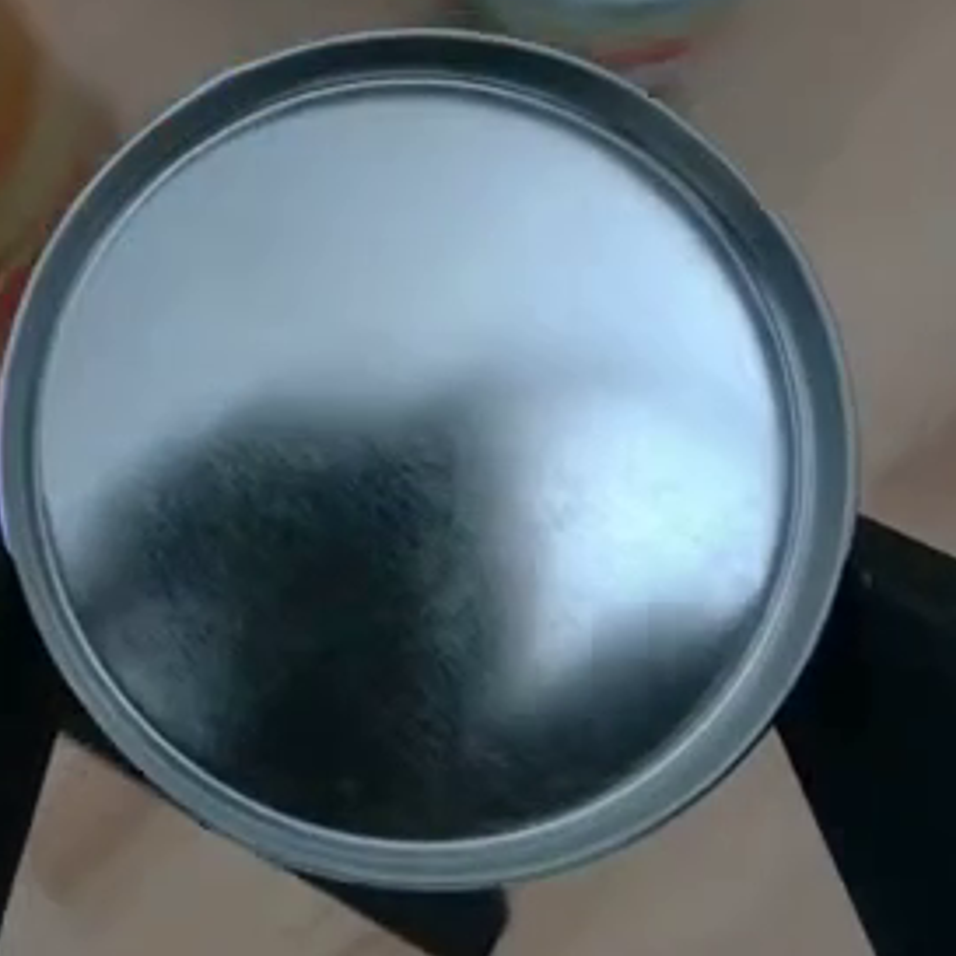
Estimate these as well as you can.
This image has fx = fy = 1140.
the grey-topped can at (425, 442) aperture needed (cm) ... 7
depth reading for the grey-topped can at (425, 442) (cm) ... 9
